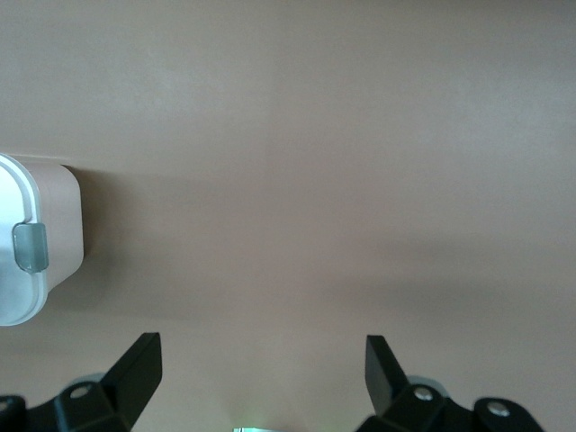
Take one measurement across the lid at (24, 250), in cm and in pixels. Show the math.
Actual size ≈ 21.0 cm
Edges: (24, 167), (24, 321)
Apparent size = 321 - 167 = 154 px
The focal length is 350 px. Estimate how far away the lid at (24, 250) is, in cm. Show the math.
Distance from the camera = focal length × actual size / apparent size = 350 × 21.0 / 154 = 47.7 cm
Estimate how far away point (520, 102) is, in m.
0.54
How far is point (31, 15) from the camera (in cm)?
53.6
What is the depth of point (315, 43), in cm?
53.5
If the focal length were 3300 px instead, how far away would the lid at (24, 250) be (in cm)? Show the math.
Distance from the camera = focal length × actual size / apparent size = 3300 × 21.0 / 154 = 450.0 cm
